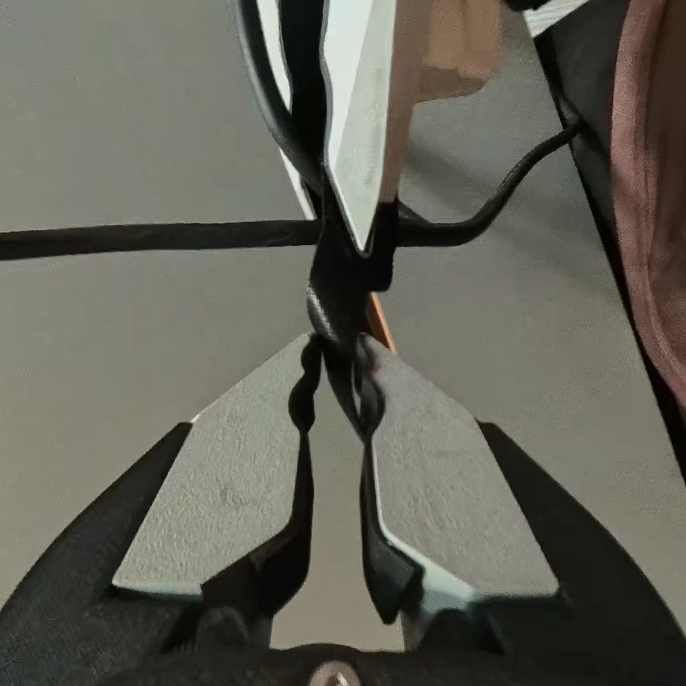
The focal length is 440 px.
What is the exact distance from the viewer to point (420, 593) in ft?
0.21

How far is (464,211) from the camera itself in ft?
0.93

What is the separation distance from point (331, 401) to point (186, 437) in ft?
0.54

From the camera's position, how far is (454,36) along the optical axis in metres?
0.13

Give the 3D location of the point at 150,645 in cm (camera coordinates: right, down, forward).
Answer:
(-2.5, 4.0, 5.4)

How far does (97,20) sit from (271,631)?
34.2 cm

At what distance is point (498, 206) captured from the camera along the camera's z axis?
22.4 cm

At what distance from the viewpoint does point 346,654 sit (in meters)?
0.05

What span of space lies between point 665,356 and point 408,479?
0.27m

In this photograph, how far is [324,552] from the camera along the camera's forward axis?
23.8 centimetres

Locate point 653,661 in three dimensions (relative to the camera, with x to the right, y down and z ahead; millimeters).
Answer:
(39, 41, 53)

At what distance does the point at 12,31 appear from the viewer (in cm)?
24.4

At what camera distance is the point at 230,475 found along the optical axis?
0.08m

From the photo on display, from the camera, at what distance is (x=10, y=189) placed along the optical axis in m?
0.23

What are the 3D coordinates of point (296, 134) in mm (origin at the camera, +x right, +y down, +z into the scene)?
(-14, -60, 136)
